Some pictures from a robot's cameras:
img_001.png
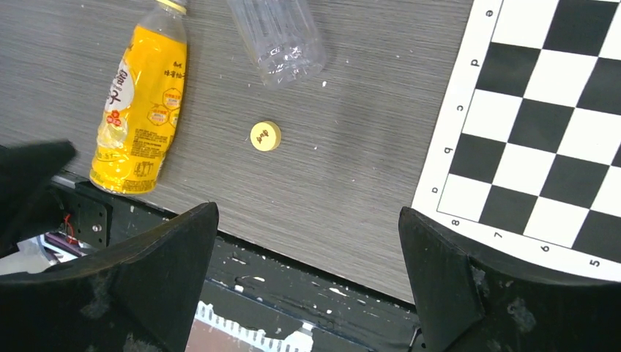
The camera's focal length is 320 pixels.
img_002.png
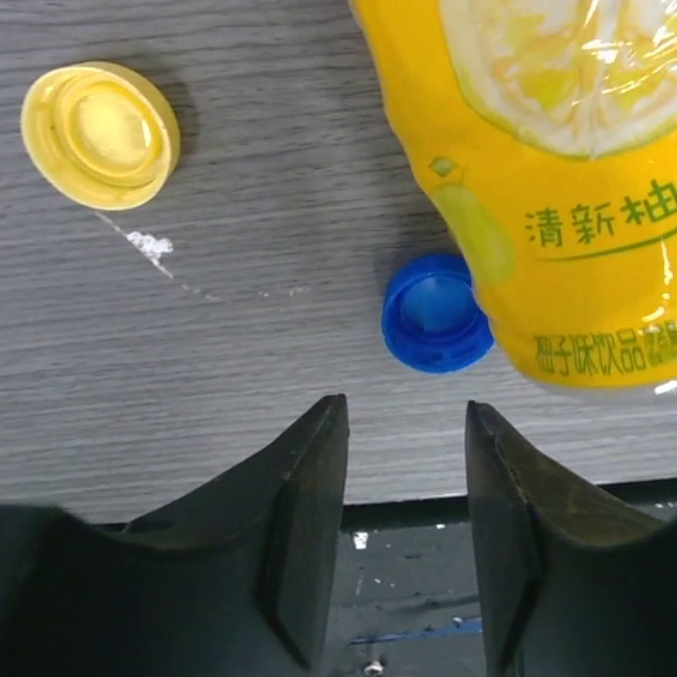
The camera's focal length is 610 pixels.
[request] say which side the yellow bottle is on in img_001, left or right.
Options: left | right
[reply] left
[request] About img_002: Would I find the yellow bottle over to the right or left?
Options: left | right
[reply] right
